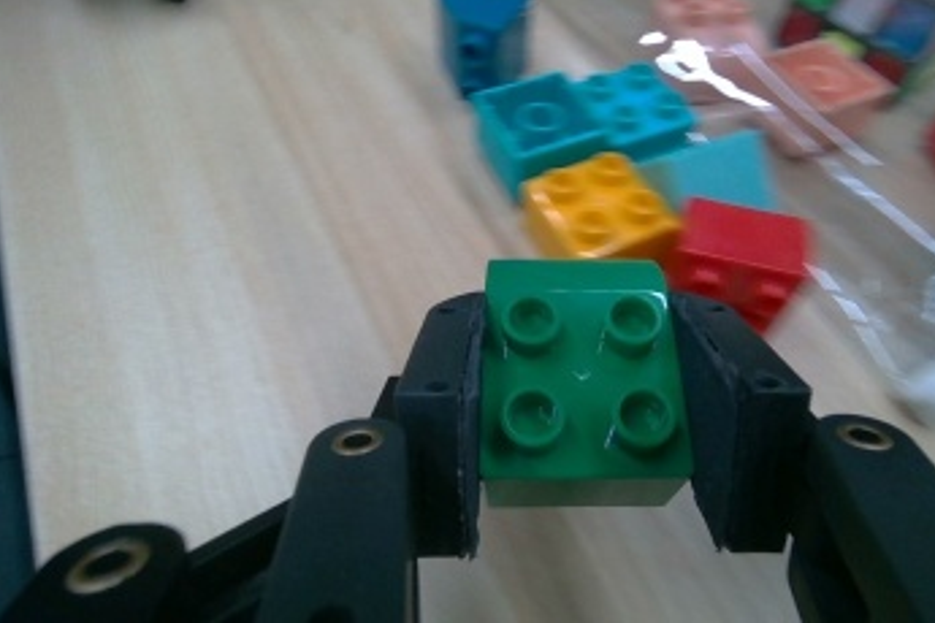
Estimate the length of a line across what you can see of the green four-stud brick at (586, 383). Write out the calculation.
Real size ≈ 4.1 cm
Edges: (586, 261), (586, 505)
Apparent size = 505 - 261 = 244 px
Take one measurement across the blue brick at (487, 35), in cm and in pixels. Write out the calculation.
Real size ≈ 3.0 cm
Edges: (440, 35), (527, 35)
Apparent size = 527 - 440 = 87 px
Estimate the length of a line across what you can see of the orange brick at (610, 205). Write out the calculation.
Real size ≈ 4.1 cm
Edges: (523, 201), (669, 208)
Apparent size = √((669 - 523)² + (208 - 201)²) = 146 px
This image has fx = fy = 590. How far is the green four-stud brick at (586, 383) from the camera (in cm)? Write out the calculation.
Depth = focal length × real size / apparent size = 590 × 4.1 / 244 = 9.9 cm
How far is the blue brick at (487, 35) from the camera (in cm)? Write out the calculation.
Depth = focal length × real size / apparent size = 590 × 3.0 / 87 = 20.3 cm
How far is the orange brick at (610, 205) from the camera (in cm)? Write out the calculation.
Depth = focal length × real size / apparent size = 590 × 4.1 / 146 = 16.6 cm
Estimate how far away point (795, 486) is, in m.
0.072
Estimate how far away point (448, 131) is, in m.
0.203
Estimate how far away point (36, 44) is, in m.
0.217
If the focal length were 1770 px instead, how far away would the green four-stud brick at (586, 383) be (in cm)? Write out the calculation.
Depth = focal length × real size / apparent size = 1770 × 4.1 / 244 = 29.7 cm
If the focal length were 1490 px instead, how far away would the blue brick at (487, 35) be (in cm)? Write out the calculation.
Depth = focal length × real size / apparent size = 1490 × 3.0 / 87 = 51.4 cm
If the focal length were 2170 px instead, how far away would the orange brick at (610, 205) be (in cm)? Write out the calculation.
Depth = focal length × real size / apparent size = 2170 × 4.1 / 146 = 60.9 cm
